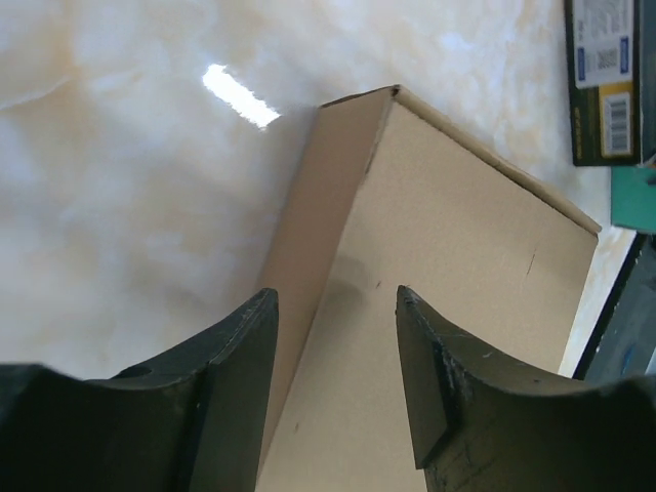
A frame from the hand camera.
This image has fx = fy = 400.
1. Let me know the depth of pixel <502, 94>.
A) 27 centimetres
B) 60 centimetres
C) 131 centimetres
A
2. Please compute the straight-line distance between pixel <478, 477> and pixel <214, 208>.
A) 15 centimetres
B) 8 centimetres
A
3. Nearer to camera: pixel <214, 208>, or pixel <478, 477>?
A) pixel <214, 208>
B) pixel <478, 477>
B
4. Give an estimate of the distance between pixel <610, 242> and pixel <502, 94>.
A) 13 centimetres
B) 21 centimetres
B
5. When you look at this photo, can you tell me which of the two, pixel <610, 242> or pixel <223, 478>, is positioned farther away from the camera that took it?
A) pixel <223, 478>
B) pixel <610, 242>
B
